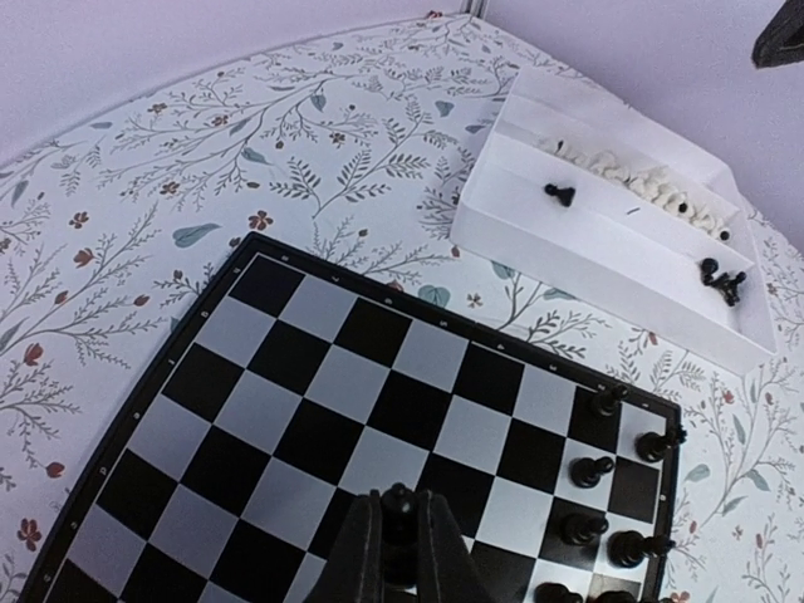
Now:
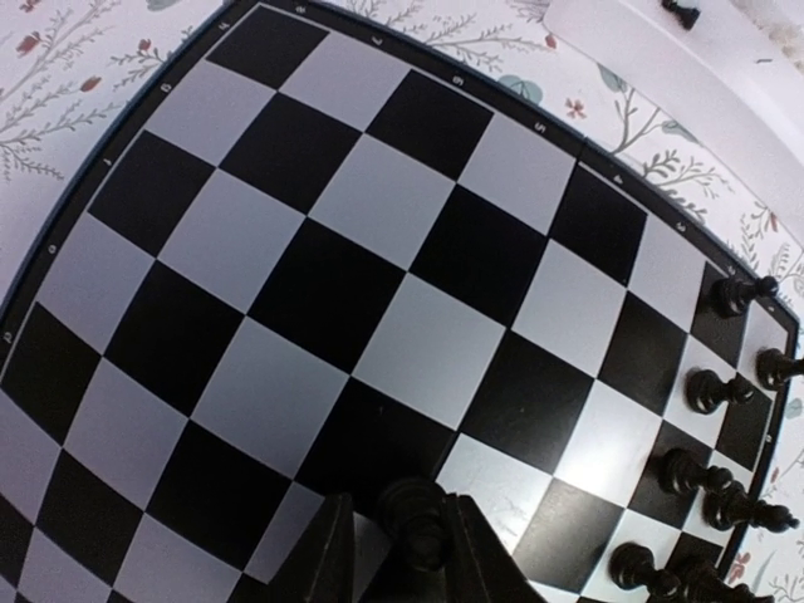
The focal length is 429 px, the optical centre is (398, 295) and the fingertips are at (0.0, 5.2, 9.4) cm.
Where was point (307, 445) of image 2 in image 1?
[314, 529]
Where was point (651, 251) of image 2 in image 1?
[529, 389]
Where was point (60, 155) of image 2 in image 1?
[126, 351]
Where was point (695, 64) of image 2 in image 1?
[556, 248]
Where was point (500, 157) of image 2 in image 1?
[418, 348]
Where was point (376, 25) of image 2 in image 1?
[333, 267]
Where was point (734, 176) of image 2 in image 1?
[611, 315]
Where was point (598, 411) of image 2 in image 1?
[501, 496]
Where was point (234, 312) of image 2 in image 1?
[264, 454]
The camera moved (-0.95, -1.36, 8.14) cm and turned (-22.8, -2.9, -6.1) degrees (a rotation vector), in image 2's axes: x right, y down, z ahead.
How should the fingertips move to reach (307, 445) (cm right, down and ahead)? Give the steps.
In image 1: (314, 529)
Lens distortion: too large to triangulate
Depth ≈ 10.4 cm
Right of the camera ≈ -2.3 cm
Down from the camera ≈ 3.8 cm
Offset = (right, down, depth) − fingertips = (-2.3, 3.8, 10.4) − (0.0, 5.2, 9.4) = (-2.3, -1.4, 1.0) cm
Would the fingertips close on that exact spot? maybe
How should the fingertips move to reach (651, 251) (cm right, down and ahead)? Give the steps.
In image 1: (529, 389)
Lens distortion: too large to triangulate
Depth ≈ 12.9 cm
Right of the camera ≈ 8.7 cm
Down from the camera ≈ -1.5 cm
Offset = (right, down, depth) − fingertips = (8.7, -1.5, 12.9) − (0.0, 5.2, 9.4) = (8.7, -6.7, 3.5) cm
Would the fingertips close on that exact spot? no
